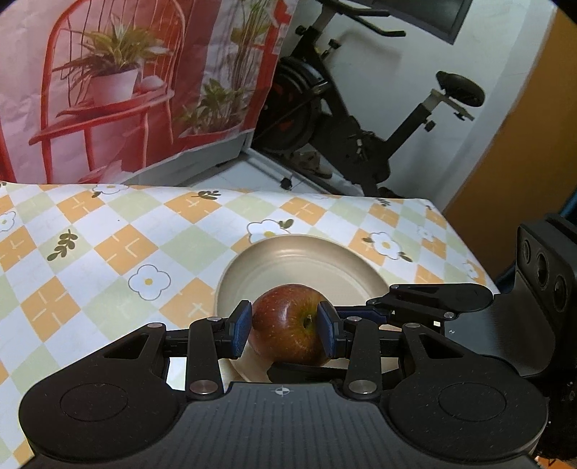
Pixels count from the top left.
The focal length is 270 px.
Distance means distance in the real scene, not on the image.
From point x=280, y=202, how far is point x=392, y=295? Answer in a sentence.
The 3D distance between point x=280, y=202 and point x=392, y=295 comes to 23.8 centimetres.
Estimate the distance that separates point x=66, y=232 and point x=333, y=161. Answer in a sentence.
A straight line from point x=66, y=232 to point x=333, y=161 would be 116.1 centimetres long.
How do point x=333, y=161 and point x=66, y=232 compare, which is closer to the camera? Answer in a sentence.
Out of point x=333, y=161 and point x=66, y=232, closest to the camera is point x=66, y=232.
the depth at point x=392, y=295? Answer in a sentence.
Seen from the camera, point x=392, y=295 lies at a depth of 19.8 centimetres.
